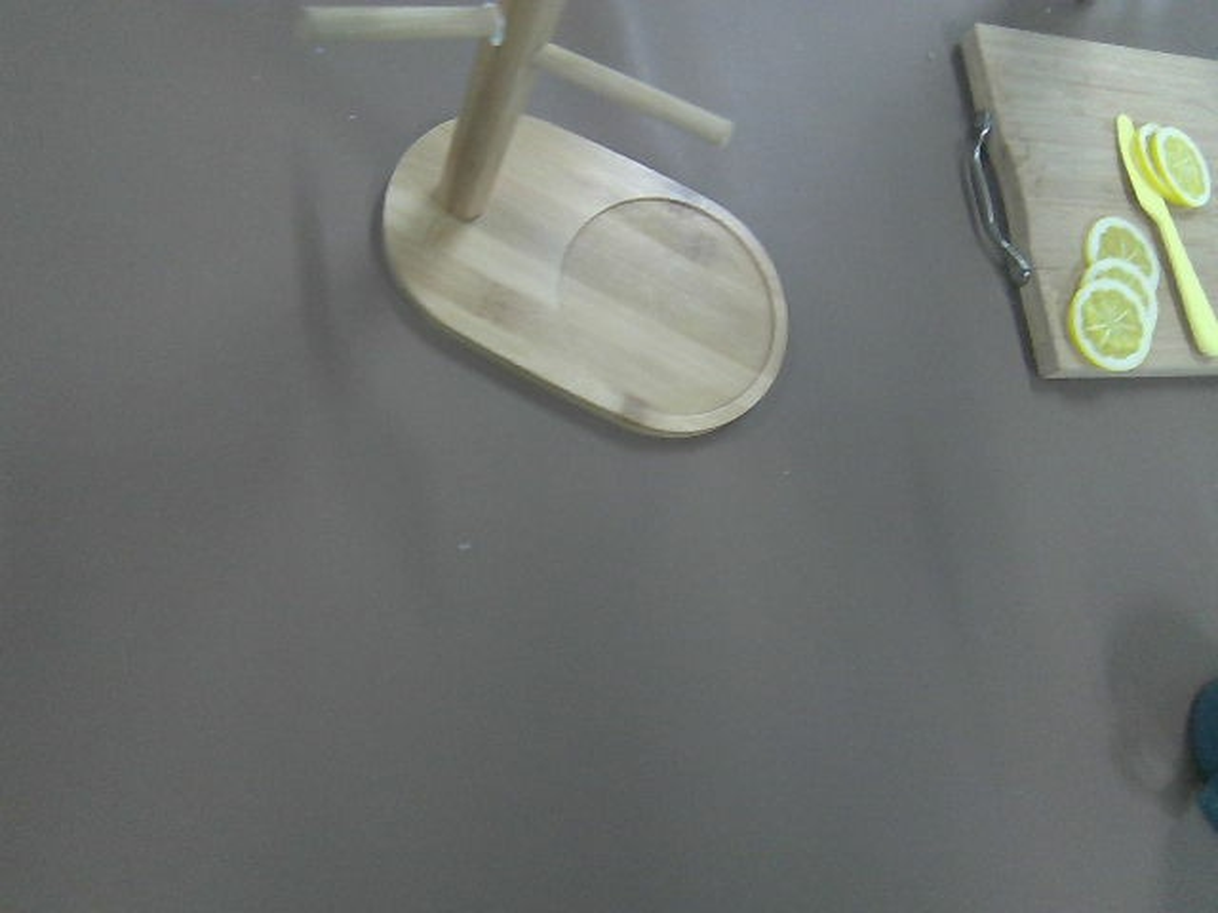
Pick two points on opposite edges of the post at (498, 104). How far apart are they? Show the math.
Physical span ≈ 2.2 cm
Edge pixels: (466, 92), (519, 112)
Span in pixels = √((519 - 466)² + (112 - 92)²) = 57 px
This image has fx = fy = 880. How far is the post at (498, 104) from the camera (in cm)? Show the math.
Distance from the camera = focal length × physical span / span in pixels = 880 × 2.2 / 57 = 34.0 cm
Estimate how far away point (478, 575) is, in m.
0.40
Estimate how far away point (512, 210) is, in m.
0.44
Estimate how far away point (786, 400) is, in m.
0.47
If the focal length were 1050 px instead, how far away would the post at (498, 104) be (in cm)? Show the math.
Distance from the camera = focal length × physical span / span in pixels = 1050 × 2.2 / 57 = 40.5 cm
